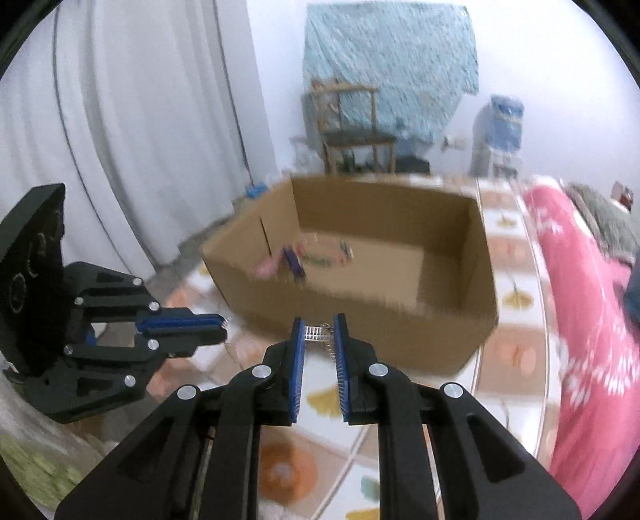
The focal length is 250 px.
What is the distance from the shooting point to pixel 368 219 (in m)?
0.394

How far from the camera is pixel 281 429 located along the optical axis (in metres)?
0.213

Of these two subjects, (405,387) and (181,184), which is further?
(181,184)

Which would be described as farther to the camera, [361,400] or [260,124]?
[260,124]

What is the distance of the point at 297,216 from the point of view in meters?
0.448

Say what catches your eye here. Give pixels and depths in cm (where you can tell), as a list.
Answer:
- table (511,352): 21.3 cm
- wooden chair (352,132): 135.3 cm
- pink bed (591,320)
- water dispenser (496,132)
- open cardboard box (360,256): 39.7 cm
- white curtain (119,140)

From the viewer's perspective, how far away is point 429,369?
226mm

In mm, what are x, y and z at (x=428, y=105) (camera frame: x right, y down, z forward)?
(820, -1166, 1391)

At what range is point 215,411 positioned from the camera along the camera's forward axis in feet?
0.225

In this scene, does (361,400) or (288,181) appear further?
(288,181)

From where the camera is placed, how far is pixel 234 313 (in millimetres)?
342

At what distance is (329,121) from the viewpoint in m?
1.656

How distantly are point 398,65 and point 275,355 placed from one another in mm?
1987

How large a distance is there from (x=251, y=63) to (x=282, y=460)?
1.824 metres

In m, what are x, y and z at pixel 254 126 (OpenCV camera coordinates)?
(-0.441, -0.975, 1.500)

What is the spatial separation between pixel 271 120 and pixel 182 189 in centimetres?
75.6

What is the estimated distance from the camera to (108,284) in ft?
0.450

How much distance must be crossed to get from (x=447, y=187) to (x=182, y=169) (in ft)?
4.519
